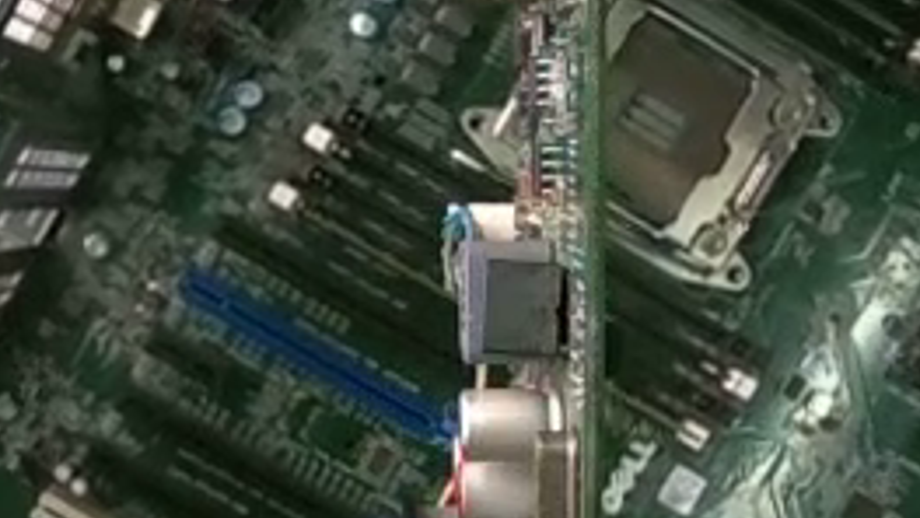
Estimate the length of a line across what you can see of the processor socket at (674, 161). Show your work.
Physical size ≈ 6.4 cm
Edges: (643, 237), (722, 46)
Size in pixels = √((722 - 643)² + (237 - 46)²) = 207 px
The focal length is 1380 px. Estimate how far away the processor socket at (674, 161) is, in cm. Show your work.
Distance from the camera = focal length × physical size / size in pixels = 1380 × 6.4 / 207 = 42.7 cm
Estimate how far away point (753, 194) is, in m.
0.43
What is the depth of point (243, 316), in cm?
42.2
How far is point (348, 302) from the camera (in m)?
0.43
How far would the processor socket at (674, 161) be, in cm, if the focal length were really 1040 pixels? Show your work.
Distance from the camera = focal length × physical size / size in pixels = 1040 × 6.4 / 207 = 32.2 cm
